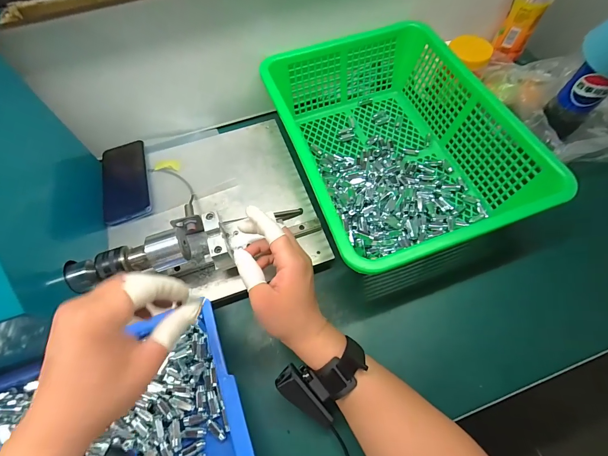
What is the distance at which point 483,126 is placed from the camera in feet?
1.52

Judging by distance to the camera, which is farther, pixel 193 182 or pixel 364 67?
pixel 364 67

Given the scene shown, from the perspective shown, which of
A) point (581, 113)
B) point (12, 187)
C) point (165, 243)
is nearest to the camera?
point (165, 243)

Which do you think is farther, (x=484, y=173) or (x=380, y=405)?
(x=484, y=173)

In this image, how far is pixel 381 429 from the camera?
31.0 centimetres

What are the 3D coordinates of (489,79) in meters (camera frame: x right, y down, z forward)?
(0.335, -0.267, 0.554)

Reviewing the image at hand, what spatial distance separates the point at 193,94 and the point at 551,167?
54.4 cm

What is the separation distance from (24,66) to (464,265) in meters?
0.64

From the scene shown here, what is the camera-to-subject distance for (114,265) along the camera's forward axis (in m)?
0.34

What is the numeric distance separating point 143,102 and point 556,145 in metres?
0.66

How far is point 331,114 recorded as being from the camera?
0.60m

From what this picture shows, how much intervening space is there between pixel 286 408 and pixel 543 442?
96.7cm

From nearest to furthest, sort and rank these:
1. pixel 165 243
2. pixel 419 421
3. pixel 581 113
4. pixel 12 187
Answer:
pixel 419 421 < pixel 165 243 < pixel 12 187 < pixel 581 113

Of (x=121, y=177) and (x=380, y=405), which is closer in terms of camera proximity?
(x=380, y=405)

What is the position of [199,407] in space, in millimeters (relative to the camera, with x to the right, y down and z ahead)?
(-125, 214, 367)

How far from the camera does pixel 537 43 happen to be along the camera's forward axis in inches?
39.76

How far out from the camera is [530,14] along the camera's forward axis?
55.2 cm

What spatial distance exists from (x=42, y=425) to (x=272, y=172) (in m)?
0.39

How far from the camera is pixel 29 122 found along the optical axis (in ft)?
1.38

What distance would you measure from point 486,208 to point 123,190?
0.57 meters

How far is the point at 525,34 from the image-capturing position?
0.58m

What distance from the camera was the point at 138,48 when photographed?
443 millimetres

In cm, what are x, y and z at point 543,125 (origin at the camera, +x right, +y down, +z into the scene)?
(38.5, -16.5, 49.4)
